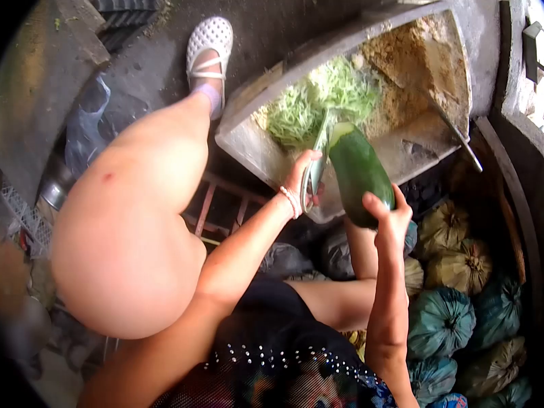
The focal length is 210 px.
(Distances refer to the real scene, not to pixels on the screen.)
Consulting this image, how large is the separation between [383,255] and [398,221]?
0.064 m

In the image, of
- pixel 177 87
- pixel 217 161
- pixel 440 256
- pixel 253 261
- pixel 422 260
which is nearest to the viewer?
pixel 253 261

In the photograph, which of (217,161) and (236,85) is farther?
(217,161)

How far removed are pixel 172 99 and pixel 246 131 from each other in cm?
21.2

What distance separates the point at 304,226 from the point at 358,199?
23.47 inches

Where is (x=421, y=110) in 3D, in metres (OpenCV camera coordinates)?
(0.431, -0.271, 0.446)

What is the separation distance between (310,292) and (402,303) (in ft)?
0.652

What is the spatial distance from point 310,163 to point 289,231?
66.2 centimetres

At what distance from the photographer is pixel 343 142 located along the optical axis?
370 millimetres

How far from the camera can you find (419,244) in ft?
2.683

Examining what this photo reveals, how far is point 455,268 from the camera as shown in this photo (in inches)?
22.99

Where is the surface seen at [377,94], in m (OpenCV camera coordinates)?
(0.265, -0.280, 0.430)

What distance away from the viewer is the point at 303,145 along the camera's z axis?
0.452m

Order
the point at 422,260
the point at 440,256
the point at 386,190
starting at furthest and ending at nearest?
the point at 422,260, the point at 440,256, the point at 386,190

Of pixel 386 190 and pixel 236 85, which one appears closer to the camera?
pixel 386 190

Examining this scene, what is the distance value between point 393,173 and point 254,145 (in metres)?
0.340

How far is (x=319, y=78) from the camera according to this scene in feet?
1.202

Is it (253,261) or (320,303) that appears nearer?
(253,261)

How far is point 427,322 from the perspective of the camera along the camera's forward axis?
1.620 feet

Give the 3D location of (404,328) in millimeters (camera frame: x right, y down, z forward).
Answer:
(228, 226, 266)

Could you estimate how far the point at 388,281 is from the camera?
294mm

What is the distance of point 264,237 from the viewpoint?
1.007 feet

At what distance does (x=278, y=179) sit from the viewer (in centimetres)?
42.7
